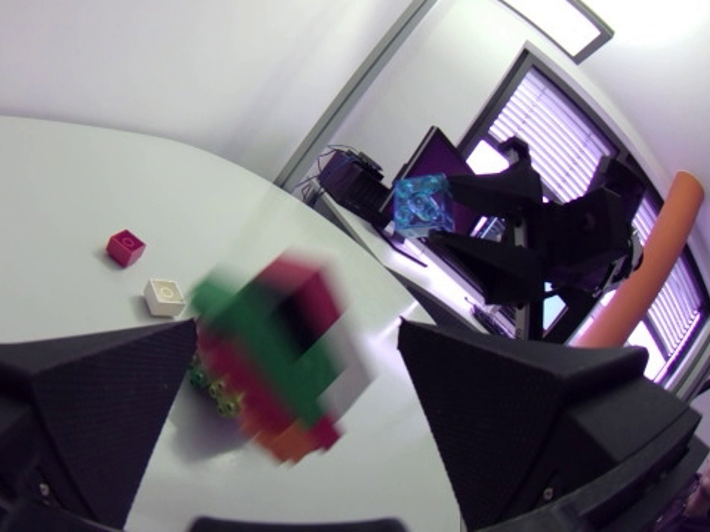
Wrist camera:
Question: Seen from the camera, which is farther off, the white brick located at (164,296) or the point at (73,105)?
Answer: the point at (73,105)

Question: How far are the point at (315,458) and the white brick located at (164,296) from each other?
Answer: ~21.3 cm

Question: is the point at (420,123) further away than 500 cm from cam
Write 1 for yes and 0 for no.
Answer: 0

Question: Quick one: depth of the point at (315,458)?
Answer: ~28.0 cm

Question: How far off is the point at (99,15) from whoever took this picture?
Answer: ~31.4 cm

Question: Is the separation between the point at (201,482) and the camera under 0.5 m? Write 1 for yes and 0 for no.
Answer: 1

